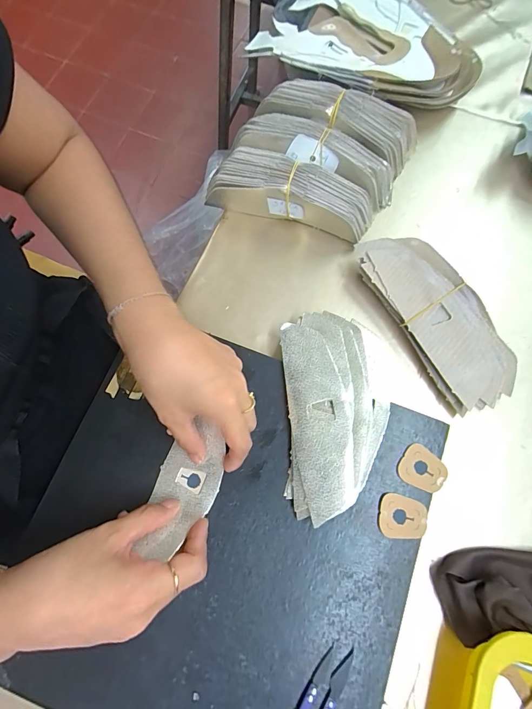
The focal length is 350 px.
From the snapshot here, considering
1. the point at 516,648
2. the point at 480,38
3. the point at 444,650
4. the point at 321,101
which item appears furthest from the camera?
the point at 480,38

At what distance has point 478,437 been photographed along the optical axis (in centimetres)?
33.5

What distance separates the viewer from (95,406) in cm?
31.4

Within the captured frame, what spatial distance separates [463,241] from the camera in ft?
1.280

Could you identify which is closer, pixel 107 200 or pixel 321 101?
pixel 107 200

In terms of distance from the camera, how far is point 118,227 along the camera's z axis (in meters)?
0.287

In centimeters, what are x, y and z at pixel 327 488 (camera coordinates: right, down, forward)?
(4.9, 10.7, 27.9)

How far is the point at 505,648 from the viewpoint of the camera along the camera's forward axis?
25.6 centimetres

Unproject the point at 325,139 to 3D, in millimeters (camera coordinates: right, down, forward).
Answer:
(60, -215, 350)

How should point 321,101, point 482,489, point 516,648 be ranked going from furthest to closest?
point 321,101 → point 482,489 → point 516,648

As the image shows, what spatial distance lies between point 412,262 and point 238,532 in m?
0.296

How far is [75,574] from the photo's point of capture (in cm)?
21.2

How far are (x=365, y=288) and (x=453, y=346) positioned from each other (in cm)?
10.4

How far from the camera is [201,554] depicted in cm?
24.5

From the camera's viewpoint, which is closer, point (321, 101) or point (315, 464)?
point (315, 464)

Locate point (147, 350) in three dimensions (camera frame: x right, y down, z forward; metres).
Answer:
(-0.083, -0.003, 0.245)

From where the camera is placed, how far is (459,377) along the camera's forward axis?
32.3 cm

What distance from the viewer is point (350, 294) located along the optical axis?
0.370 m

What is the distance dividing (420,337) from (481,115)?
324mm

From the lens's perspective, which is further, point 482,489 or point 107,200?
point 482,489

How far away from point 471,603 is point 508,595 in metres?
0.029

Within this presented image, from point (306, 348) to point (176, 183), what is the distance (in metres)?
1.218

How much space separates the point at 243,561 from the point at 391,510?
128mm
